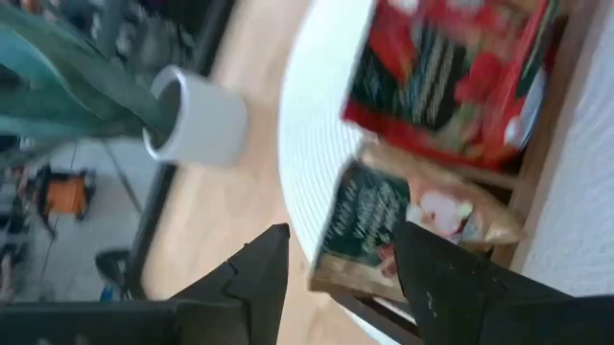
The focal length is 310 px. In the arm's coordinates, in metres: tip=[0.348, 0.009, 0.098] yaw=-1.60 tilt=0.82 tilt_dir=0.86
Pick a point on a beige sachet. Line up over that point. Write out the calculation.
Beige sachet: at (369, 230)
Spot straight below the gripper: (442, 223)
Gap right in the picture ≈ -0.009 m
Gap up in the picture ≈ -0.002 m
Picture right, in the arm's axes = (cos(yaw), sin(yaw)) = (cos(-1.60), sin(-1.60)) = (-0.029, -1.000)
Picture up, in the arm's axes = (-sin(yaw), cos(yaw)) = (1.000, -0.029)
Move = gap right * picture right + gap up * picture up = -0.009 * (-0.029, -1.000) + (-0.002) * (1.000, -0.029) = (-0.002, 0.009) m
Goal = tip + move = (0.348, 0.009) + (-0.002, 0.009) = (0.346, 0.018) m
Distance to move = sqrt((-0.002)^2 + 0.009^2) = 0.009 m
Lined up before moving (within 0.02 m)? 0.009 < 0.02, so yes
